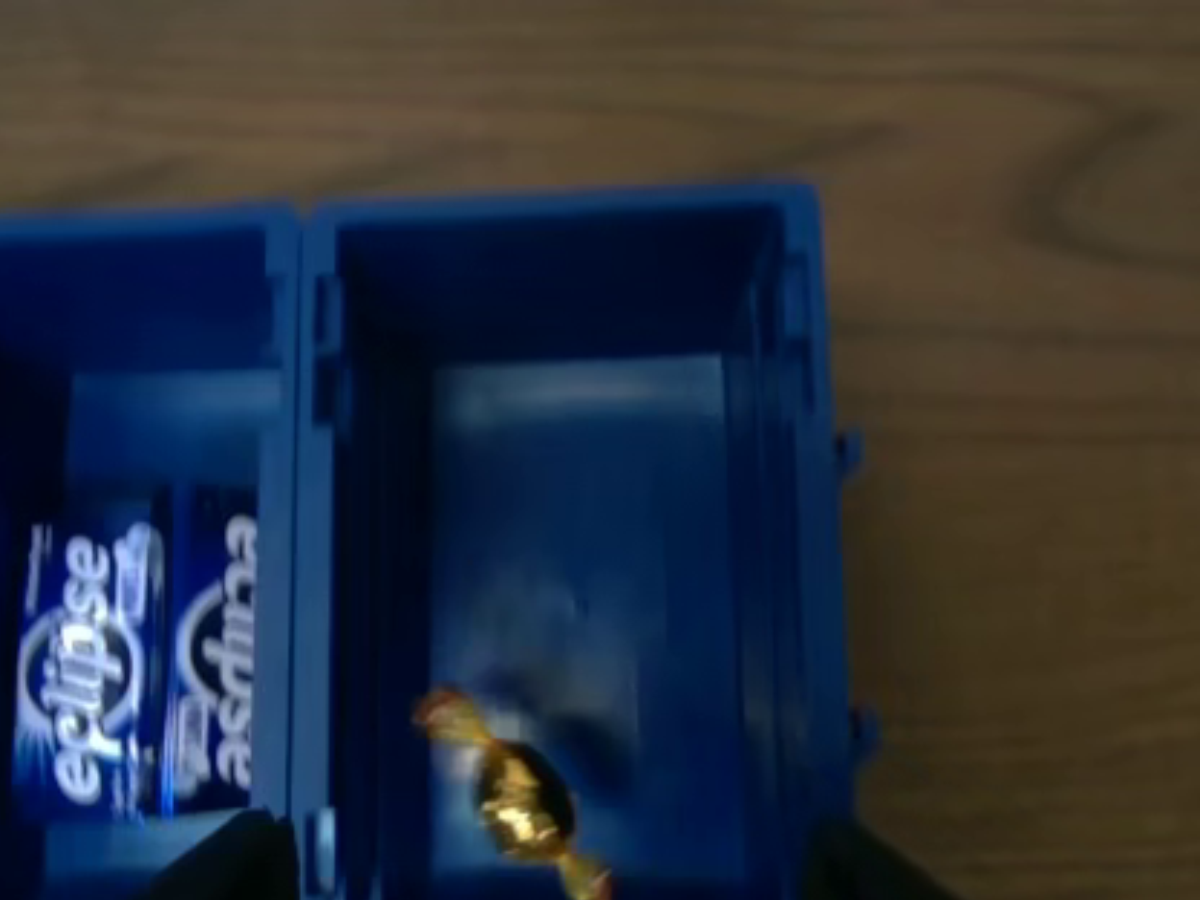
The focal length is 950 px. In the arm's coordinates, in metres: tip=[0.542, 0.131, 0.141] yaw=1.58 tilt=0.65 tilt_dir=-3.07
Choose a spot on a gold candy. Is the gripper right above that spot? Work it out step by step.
Gold candy: at (520, 800)
Going straight down, the gripper lands at: (591, 736)
Offset right in the picture: about -0.014 m
Offset up in the picture: about -0.012 m
Picture right, in the arm's axes = (cos(yaw), sin(yaw)) = (cos(1.58), sin(1.58)) = (-0.009, 1.000)
Picture up, in the arm's axes = (-sin(yaw), cos(yaw)) = (-1.000, -0.009)
Move = offset right * picture right + offset up * picture up = -0.014 * (-0.009, 1.000) + (-0.012) * (-1.000, -0.009) = (0.012, -0.014) m
New position = tip + move = (0.542, 0.131) + (0.012, -0.014) = (0.554, 0.117) m
Distance to move = sqrt(0.012^2 + (-0.014)^2) = 0.018 m
Lined up (within 0.02 m)? 0.018 < 0.02, so yes
